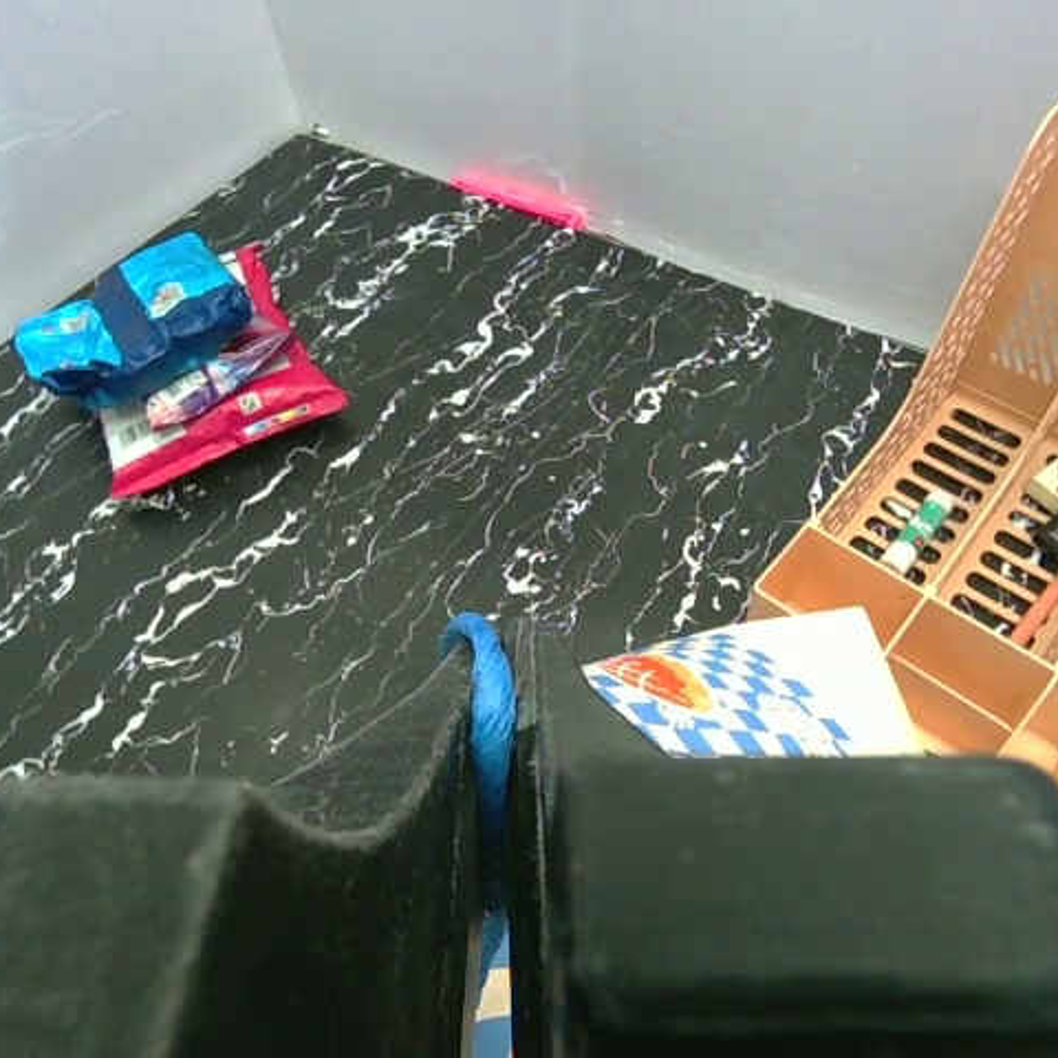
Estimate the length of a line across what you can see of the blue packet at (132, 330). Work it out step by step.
True size: about 16.0 cm
Opposite edges: (41, 382), (231, 274)
Apparent size = sqrt((231 - 41)^2 + (382 - 274)^2) = 219 px
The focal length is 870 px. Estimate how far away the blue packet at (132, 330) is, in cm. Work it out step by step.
Depth = focal length * true size / apparent size = 870 * 16.0 / 219 = 63.6 cm
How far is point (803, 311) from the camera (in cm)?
78.7
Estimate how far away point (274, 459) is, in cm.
70.8
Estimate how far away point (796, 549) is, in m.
0.54
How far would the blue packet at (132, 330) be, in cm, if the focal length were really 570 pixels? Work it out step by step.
Depth = focal length * true size / apparent size = 570 * 16.0 / 219 = 41.6 cm
